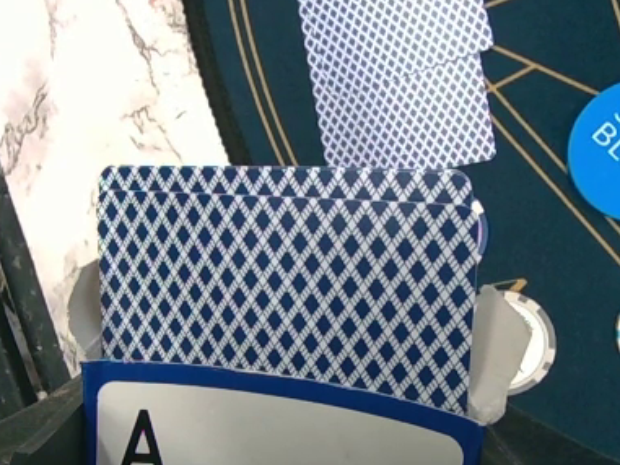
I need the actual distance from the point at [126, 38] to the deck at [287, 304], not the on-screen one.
0.208 m
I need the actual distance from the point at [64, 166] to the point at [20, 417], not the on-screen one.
0.195 m
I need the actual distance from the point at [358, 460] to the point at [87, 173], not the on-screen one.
0.214 m
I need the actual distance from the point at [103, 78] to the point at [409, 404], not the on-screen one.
0.224 m
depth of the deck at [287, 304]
0.098 m
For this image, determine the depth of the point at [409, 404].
0.094 m
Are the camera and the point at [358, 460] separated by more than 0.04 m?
yes
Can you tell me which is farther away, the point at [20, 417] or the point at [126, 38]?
the point at [126, 38]
